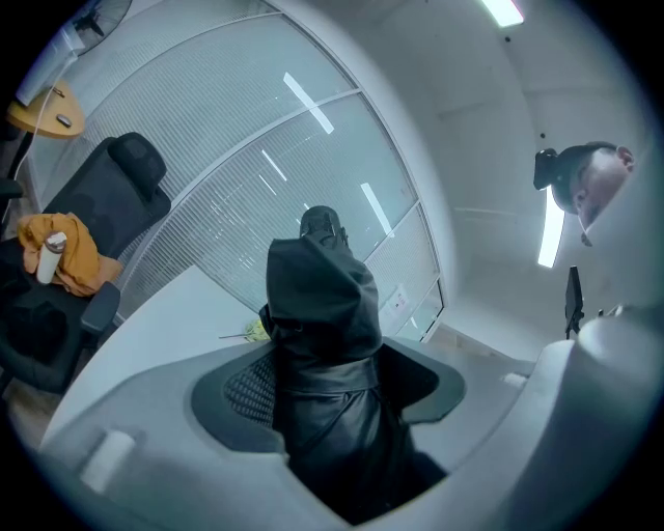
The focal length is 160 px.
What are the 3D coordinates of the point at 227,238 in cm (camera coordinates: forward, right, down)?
(75.4, -56.0, -14.1)

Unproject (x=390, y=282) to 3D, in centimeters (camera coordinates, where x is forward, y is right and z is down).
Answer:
(144.1, 57.2, 18.0)

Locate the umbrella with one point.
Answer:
[324,333]

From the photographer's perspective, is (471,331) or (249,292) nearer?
(249,292)

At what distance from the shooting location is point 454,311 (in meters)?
2.323

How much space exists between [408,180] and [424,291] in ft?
4.470

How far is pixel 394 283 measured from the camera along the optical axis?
147.7 centimetres

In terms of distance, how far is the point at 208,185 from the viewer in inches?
25.24

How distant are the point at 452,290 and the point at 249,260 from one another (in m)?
3.081

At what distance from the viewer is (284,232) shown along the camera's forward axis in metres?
0.894

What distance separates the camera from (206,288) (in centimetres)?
63.9

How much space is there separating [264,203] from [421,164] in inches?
62.48

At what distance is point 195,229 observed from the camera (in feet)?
2.174

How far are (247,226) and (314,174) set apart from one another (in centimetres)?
51.1

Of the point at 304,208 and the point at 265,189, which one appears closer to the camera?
the point at 265,189

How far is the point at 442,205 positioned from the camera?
1.652 metres

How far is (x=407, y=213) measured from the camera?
4.393 feet

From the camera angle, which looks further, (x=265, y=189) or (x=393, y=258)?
(x=393, y=258)
